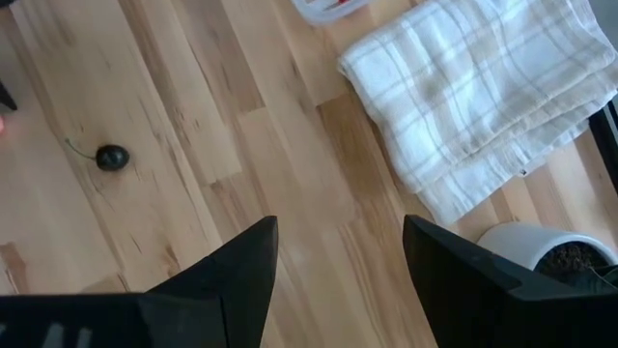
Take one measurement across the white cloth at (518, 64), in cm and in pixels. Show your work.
Actual span ≈ 23.7 cm
Edges: (386, 143), (595, 19)
Span in the image = √((595 - 386)² + (143 - 19)²) = 243 px
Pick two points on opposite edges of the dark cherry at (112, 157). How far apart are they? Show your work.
Actual span ≈ 2.3 cm
Edges: (112, 144), (112, 170)
Span in the image = 170 - 144 = 26 px
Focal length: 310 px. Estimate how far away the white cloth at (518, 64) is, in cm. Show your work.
Distance from the camera = focal length · actual span / span in the image = 310 · 23.7 / 243 = 30.2 cm
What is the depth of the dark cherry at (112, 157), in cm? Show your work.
Distance from the camera = focal length · actual span / span in the image = 310 · 2.3 / 26 = 27.4 cm
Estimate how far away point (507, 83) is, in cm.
30.7
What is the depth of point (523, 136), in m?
0.31
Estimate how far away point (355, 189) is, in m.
0.31
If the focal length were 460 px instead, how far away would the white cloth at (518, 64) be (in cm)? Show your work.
Distance from the camera = focal length · actual span / span in the image = 460 · 23.7 / 243 = 44.9 cm
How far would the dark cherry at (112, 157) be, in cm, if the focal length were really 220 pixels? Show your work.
Distance from the camera = focal length · actual span / span in the image = 220 · 2.3 / 26 = 19.5 cm
